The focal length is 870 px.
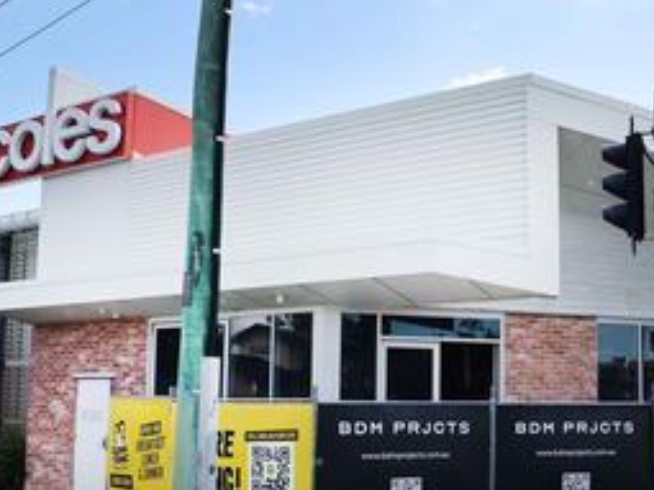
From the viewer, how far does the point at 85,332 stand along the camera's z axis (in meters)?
16.9

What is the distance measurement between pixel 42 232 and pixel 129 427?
5610 millimetres

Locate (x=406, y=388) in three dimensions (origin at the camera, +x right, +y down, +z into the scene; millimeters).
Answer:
(1304, 2313, 13946)

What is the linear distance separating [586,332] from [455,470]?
5.01 m

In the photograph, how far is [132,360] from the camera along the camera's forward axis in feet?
52.7

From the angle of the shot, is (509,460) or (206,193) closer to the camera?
(206,193)

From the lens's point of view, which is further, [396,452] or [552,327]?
[552,327]

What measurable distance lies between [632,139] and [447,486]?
19.2 ft

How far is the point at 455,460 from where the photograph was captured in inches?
440

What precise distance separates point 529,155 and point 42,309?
8.95 m

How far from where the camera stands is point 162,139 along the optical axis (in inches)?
688

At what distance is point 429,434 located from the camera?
1114 centimetres

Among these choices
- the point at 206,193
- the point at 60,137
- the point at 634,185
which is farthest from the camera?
the point at 60,137

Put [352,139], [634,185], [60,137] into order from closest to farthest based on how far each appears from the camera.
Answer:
1. [634,185]
2. [352,139]
3. [60,137]

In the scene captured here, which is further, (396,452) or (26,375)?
(26,375)

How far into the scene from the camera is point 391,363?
45.8 feet

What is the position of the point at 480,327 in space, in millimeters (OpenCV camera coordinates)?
(2593, 1378, 14367)

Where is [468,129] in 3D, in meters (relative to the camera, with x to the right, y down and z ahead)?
(2.15, -1.75, 13.06)

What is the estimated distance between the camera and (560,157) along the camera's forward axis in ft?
45.3

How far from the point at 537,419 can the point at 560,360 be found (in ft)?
11.6

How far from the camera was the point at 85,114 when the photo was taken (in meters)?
17.4

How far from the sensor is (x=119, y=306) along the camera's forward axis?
15233 millimetres

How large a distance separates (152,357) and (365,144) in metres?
5.36
